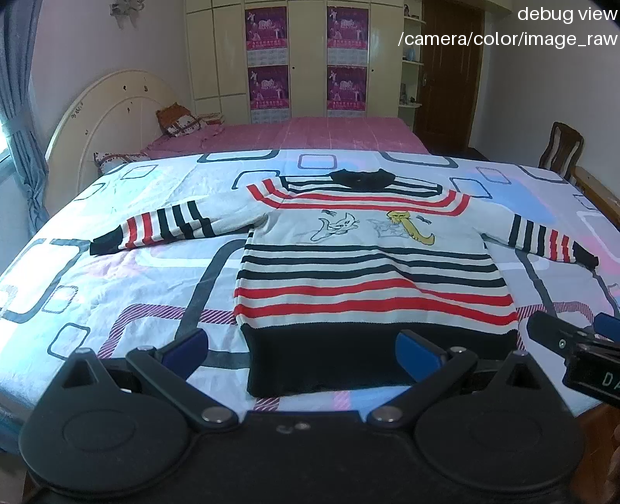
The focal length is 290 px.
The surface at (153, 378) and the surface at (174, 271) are 15.4 inches apart.
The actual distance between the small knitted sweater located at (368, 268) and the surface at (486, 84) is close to 146.6 inches.
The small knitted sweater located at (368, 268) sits 16.3 inches from the camera.
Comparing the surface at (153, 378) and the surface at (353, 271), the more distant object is the surface at (353, 271).
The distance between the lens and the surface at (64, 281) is 15.6 inches.
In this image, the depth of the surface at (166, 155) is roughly 60.7 inches.
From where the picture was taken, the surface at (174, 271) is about 16.8 inches away.
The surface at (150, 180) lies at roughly 27.7 inches from the camera.
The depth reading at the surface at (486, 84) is 98.5 inches.
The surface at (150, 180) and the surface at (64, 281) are 16.0 inches apart.
